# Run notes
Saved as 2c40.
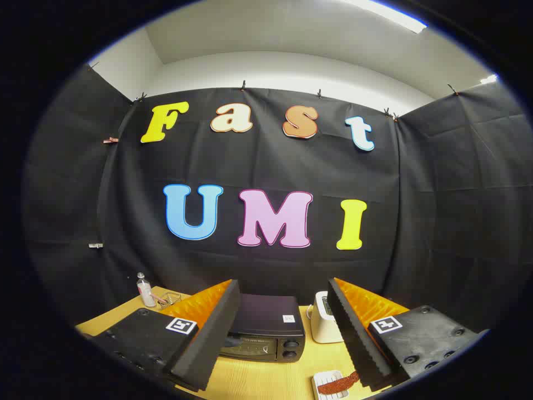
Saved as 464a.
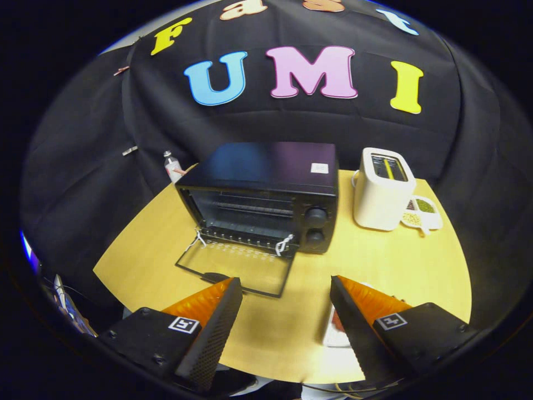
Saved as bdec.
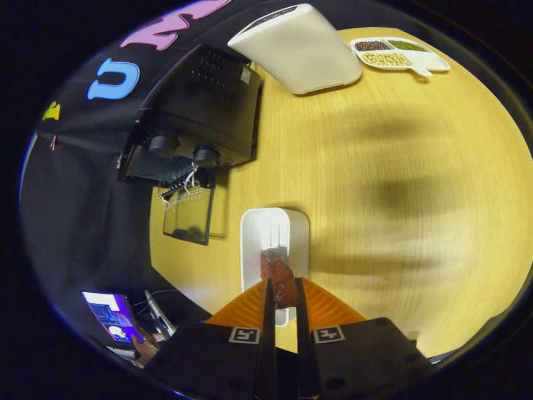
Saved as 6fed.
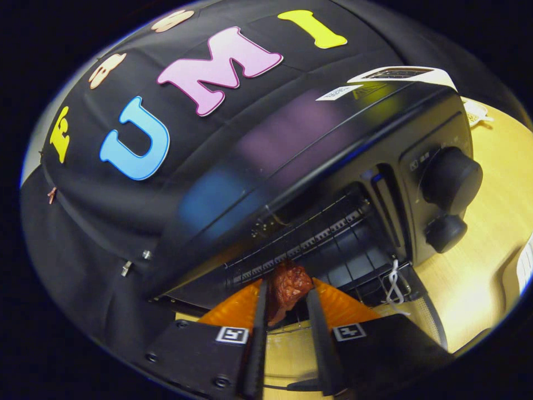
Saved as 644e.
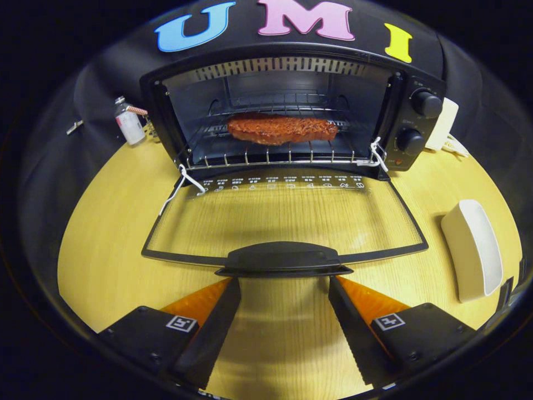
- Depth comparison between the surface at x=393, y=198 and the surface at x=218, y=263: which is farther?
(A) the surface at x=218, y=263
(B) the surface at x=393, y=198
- B
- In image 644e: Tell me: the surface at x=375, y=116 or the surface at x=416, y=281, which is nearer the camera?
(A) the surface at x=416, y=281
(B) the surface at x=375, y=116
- A
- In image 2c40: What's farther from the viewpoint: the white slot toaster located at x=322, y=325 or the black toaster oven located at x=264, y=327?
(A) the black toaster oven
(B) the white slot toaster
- B
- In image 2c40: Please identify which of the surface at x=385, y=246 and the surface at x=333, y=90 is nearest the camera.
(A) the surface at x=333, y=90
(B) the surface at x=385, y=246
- B
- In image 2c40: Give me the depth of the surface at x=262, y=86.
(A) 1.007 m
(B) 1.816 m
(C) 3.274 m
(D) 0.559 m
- A
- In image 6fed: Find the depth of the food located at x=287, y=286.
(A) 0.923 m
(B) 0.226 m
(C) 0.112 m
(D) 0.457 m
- C
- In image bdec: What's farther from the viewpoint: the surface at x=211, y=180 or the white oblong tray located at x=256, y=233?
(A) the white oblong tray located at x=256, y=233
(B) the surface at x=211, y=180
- B
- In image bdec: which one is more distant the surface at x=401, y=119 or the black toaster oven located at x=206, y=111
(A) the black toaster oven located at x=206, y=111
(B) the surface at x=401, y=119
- A
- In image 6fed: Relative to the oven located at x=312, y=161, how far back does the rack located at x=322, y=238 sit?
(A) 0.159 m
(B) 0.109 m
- A
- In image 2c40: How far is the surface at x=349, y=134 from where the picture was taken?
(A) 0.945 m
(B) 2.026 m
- A
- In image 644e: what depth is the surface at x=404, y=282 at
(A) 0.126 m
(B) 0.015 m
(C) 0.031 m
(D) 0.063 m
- A
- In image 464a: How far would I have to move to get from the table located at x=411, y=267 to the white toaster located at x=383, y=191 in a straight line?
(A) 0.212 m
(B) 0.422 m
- A
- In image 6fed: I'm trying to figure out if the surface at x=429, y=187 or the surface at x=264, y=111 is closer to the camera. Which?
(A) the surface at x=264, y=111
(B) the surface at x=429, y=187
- B
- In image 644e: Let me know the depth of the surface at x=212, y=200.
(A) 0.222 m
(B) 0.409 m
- A
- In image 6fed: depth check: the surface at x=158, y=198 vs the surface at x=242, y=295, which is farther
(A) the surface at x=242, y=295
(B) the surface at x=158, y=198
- B
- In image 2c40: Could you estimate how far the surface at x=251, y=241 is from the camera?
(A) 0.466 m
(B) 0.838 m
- B
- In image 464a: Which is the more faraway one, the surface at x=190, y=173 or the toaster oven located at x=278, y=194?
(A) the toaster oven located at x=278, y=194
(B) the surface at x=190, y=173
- B
